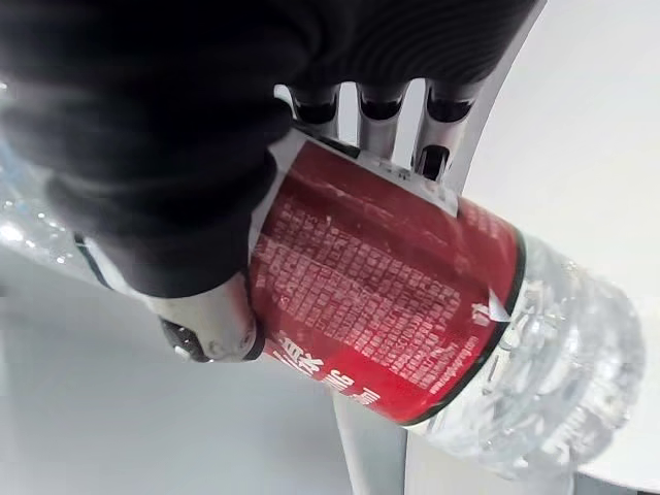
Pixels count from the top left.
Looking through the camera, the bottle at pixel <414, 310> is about 7.4 cm away.
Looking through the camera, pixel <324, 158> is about 8.3 cm away.
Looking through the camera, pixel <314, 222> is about 7.4 cm away.
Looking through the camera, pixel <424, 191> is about 8.6 cm away.
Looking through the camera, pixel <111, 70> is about 3.6 cm away.
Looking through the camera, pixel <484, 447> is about 8.4 cm away.
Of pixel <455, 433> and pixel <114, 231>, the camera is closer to pixel <114, 231>.
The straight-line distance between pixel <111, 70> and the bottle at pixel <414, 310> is 6.9 cm.
